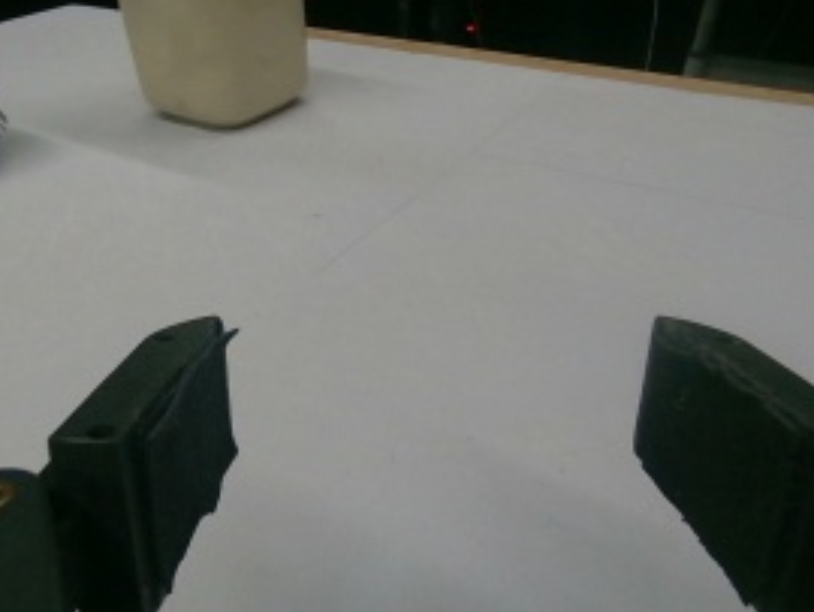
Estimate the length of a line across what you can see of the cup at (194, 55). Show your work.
Physical size: about 9.5 cm
Endpoints: (134, 55), (306, 55)
Size in the image = 306 - 134 = 172 px
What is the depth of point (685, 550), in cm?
15.1
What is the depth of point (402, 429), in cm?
18.4
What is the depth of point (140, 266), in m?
0.256
